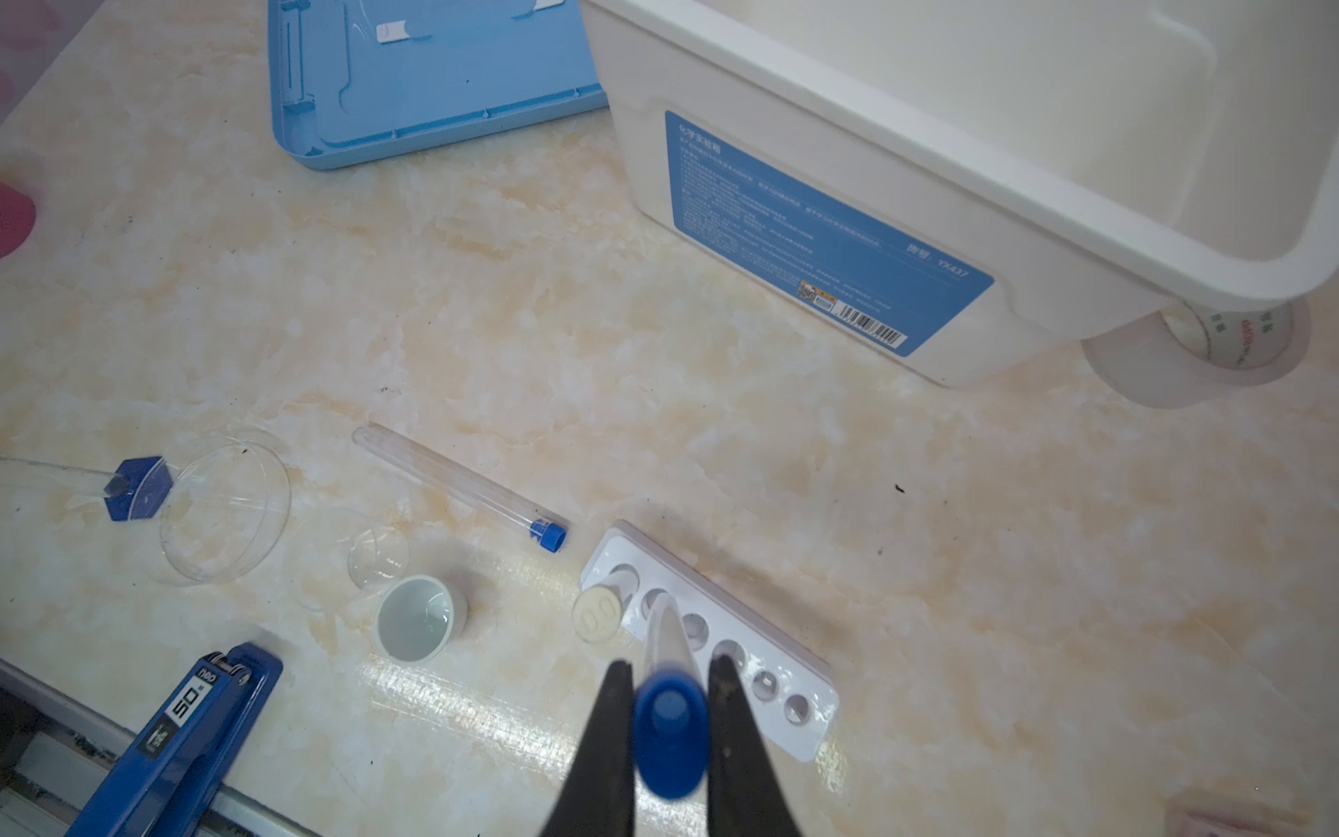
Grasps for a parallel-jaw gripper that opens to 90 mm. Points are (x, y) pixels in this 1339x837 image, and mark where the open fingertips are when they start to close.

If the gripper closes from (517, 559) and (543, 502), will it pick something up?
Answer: No

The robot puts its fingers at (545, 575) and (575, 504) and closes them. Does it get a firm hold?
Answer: Yes

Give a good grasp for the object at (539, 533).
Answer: [[536, 561], [563, 506]]

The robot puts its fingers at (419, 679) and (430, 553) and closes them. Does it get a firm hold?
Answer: Yes

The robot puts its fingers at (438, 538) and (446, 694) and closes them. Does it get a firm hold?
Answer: Yes

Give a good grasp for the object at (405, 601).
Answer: [[433, 557], [444, 675]]

